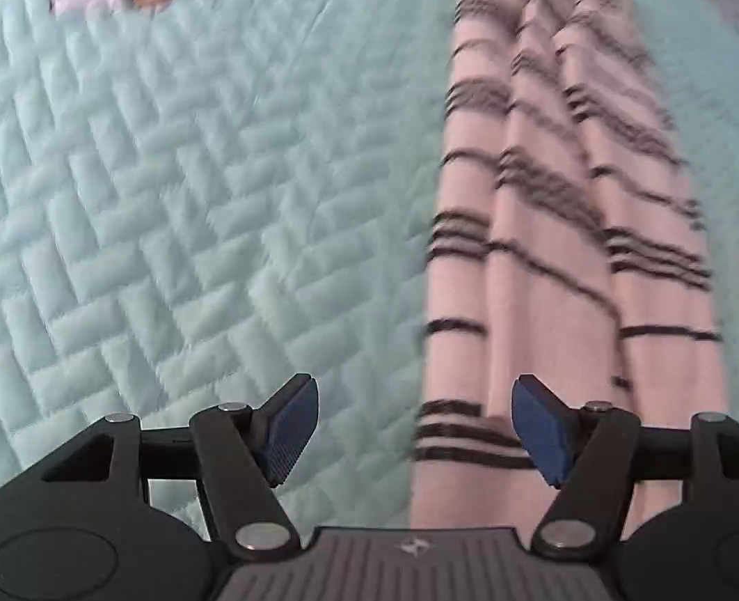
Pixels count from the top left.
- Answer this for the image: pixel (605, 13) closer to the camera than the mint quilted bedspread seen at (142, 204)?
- no
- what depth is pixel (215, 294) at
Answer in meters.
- About 0.179 m from the camera.
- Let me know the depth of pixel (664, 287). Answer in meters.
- Maybe 0.248 m.
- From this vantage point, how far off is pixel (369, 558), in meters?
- Roughly 0.058 m.
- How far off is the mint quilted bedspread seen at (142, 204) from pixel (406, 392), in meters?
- About 0.122 m.
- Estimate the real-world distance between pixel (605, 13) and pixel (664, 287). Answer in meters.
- Around 0.249 m, point to point.
